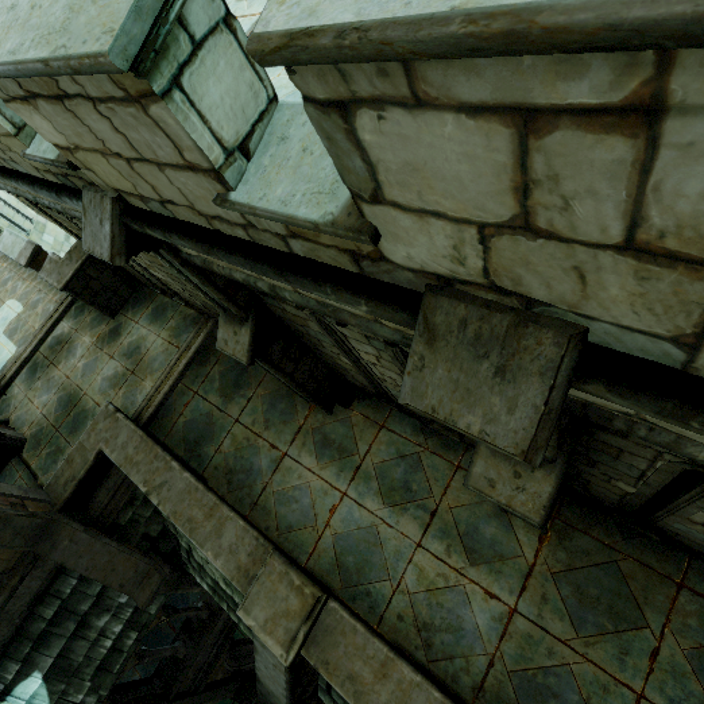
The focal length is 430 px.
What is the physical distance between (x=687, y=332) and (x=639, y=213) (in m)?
0.52

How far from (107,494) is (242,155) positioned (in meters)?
8.51

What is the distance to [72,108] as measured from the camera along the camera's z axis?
2274 mm

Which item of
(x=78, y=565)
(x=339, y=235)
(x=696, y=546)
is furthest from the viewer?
(x=78, y=565)

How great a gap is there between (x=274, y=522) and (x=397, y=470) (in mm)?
2159

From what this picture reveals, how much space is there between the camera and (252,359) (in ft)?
17.4

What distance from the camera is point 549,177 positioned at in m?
1.08

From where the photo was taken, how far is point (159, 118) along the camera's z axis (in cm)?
186

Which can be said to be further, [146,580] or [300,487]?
[146,580]

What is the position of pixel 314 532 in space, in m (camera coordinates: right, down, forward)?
(-0.58, 2.72, 6.62)

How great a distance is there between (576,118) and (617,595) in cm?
584

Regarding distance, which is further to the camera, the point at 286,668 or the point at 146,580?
the point at 146,580

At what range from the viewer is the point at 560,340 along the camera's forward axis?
163cm

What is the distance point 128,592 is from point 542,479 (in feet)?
26.6

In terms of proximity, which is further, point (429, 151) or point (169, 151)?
point (169, 151)

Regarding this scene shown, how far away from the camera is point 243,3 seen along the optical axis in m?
4.54

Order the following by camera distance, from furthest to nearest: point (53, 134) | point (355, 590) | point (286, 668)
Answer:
point (355, 590) > point (286, 668) > point (53, 134)

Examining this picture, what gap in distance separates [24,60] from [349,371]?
4.90 meters

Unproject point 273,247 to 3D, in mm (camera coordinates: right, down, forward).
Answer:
(-483, -636, 2575)

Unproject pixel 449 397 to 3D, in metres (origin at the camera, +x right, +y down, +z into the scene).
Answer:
(0.42, 0.20, 1.92)

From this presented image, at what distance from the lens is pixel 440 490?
6241 millimetres

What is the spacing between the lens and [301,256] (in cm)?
245

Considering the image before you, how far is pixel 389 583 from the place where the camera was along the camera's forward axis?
235 inches
